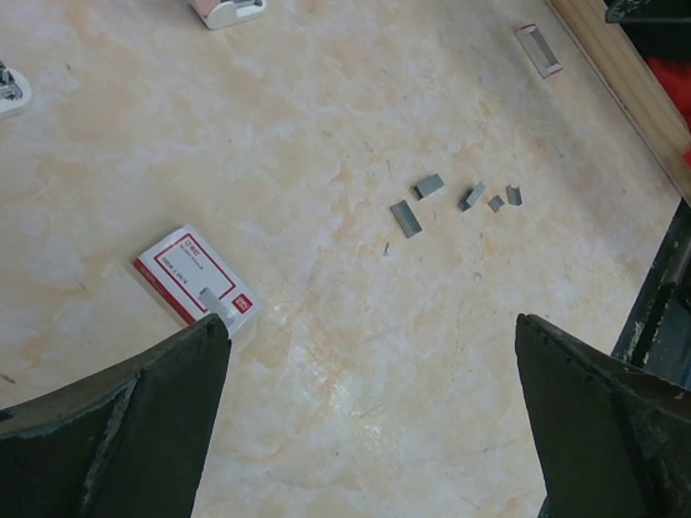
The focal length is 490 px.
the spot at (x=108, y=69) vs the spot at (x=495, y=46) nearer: The spot at (x=108, y=69).
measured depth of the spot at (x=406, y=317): 15 inches.
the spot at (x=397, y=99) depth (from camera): 18 inches.
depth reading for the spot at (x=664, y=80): 25 inches.
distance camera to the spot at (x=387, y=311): 14 inches.
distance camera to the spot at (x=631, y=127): 26 inches.
